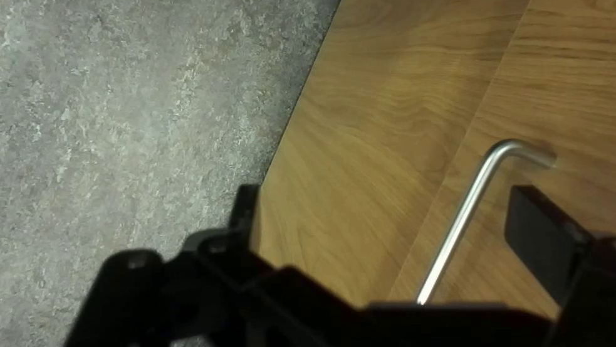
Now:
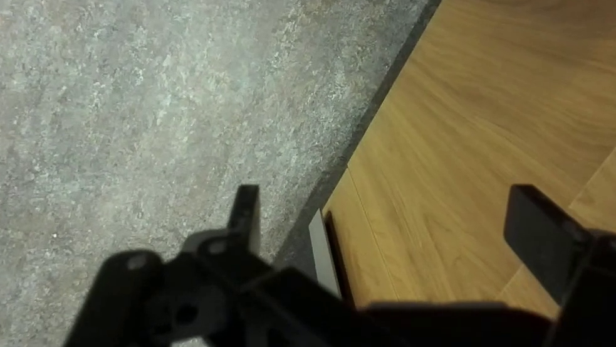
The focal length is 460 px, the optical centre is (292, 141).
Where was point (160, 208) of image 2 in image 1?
[64, 273]
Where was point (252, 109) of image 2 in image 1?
[158, 159]
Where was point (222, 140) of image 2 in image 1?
[128, 194]
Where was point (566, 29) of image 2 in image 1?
[395, 29]
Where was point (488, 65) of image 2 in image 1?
[348, 79]
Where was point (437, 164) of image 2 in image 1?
[311, 178]
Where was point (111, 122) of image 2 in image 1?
[7, 182]
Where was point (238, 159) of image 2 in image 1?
[146, 213]
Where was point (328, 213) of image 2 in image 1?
hidden
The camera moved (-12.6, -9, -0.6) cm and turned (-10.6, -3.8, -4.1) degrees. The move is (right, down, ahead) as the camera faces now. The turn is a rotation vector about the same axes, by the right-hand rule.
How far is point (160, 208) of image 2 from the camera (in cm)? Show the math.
Same point in image 1: (64, 273)
Lens distortion: small
Without the rotation = (64, 273) rotated by (10.6, 3.8, 4.1) degrees = (102, 168)
Disparity in x = 102 - 160 = -58 px
Pixels from centre = 102 - 292 = -190 px
Depth = (focal length * move right - pixels from centre * move ahead) / disparity = (460 * (-12.6) - (-190) * (-0.6)) / (-58) = (-5796 - 114) / (-58) = -5910 / (-58) = 101.9 cm
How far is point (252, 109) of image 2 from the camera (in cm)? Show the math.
Same point in image 1: (158, 159)
Lens distortion: small
Without the rotation = (158, 159) rotated by (10.6, 3.8, 4.1) degrees = (191, 65)
Disparity in x = 191 - 252 = -61 px
Pixels from centre = 191 - 292 = -101 px
Depth = (focal length * move right - pixels from centre * move ahead) / disparity = (460 * (-12.6) - (-101) * (-0.6)) / (-61) = (-5796 - 60.6) / (-61) = -5856.6 / (-61) = 96.0 cm
